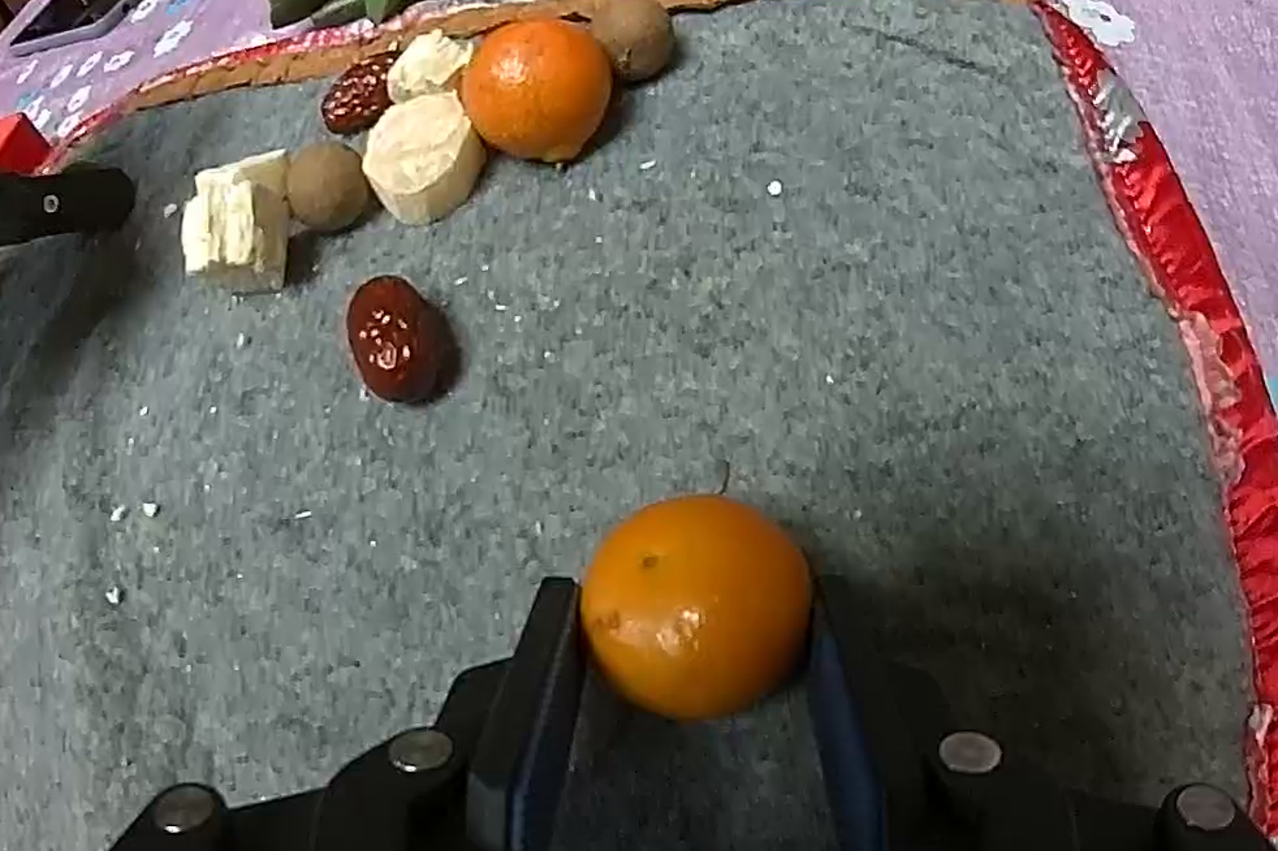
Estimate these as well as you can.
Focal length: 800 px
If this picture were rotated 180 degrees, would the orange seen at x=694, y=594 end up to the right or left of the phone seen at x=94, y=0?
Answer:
Left
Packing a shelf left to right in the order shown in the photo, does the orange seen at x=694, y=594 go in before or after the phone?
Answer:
After
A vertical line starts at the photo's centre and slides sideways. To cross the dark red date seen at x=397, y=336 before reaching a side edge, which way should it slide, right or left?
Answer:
Left
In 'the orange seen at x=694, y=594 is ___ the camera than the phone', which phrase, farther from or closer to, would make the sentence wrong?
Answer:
Farther from
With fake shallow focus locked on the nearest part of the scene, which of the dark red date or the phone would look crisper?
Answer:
The dark red date
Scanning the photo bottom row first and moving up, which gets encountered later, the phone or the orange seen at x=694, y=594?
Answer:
The phone
